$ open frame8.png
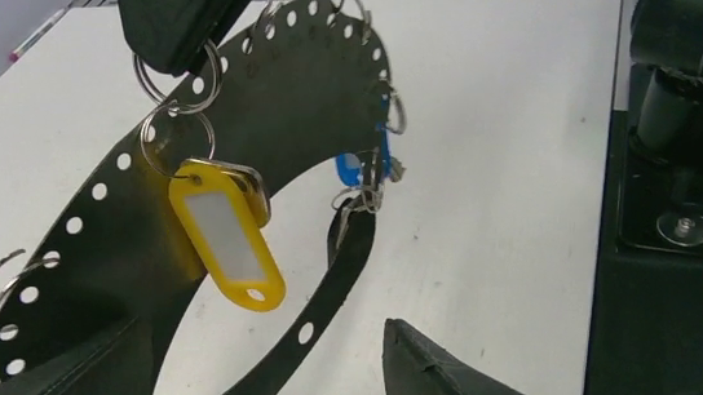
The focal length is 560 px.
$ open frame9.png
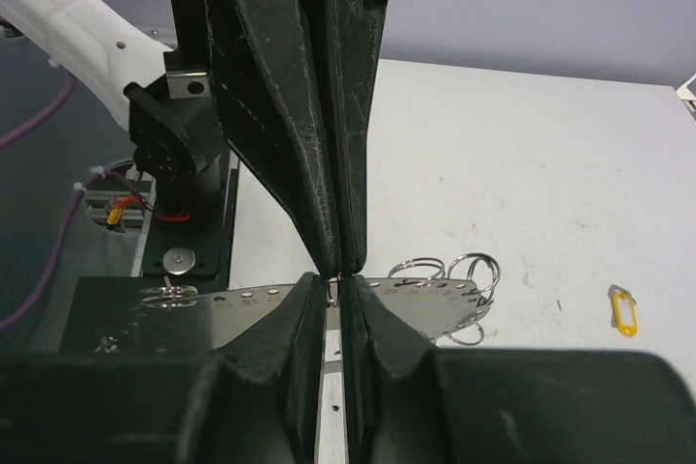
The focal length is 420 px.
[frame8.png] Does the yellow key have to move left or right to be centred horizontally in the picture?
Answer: right
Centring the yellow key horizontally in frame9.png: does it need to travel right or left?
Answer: left
